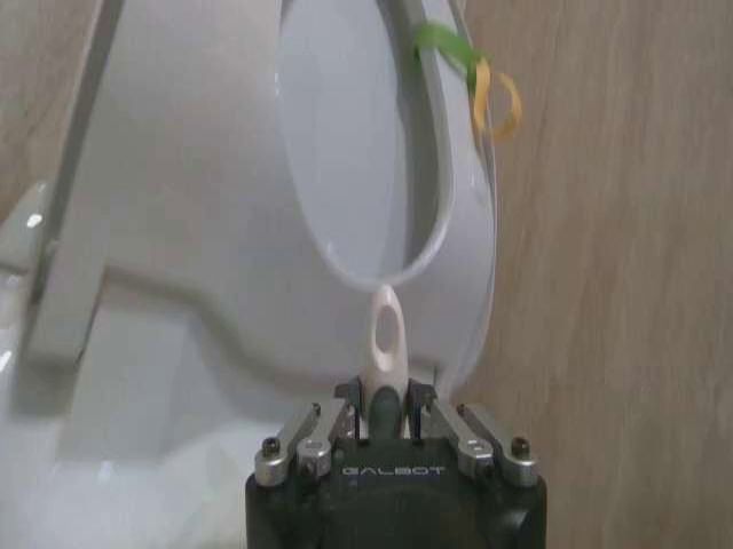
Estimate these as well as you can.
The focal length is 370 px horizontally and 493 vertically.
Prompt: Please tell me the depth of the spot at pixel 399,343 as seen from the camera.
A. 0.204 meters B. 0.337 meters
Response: A

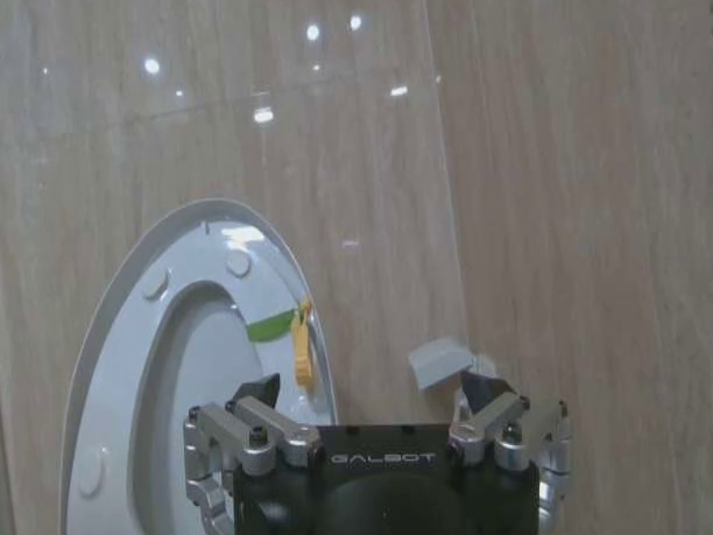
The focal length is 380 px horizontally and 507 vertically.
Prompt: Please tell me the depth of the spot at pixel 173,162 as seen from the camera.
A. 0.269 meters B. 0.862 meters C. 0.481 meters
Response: B

